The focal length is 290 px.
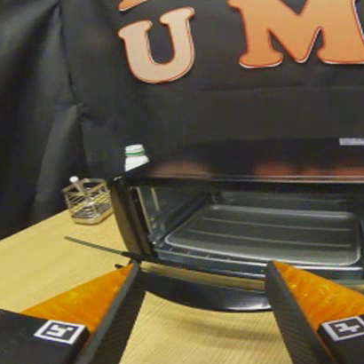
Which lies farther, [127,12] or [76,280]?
[127,12]

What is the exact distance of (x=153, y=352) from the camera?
27.9 cm

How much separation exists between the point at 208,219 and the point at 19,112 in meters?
0.885

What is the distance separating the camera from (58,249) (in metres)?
0.549

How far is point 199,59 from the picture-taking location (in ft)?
2.703

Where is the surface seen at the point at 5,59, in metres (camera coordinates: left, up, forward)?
(0.650, 0.488, 0.822)

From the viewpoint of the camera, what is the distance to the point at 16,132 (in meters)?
0.946

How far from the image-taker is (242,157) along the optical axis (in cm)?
36.5

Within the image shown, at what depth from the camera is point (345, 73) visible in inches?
25.36

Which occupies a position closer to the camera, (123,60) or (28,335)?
(28,335)

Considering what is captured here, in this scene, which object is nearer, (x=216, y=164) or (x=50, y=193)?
(x=216, y=164)

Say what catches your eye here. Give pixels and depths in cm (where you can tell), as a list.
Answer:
- black toaster oven (291, 214): 44.6 cm
- green cap (135, 156): 62.7 cm
- small wire basket (88, 199)

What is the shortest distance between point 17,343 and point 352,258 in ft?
1.103

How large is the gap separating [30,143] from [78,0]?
69.1cm

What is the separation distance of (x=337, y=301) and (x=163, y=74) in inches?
37.09

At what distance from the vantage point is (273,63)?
0.730m

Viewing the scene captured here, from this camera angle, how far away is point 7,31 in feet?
2.621

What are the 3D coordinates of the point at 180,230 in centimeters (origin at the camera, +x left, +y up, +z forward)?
(0.3, -8.2, 42.2)
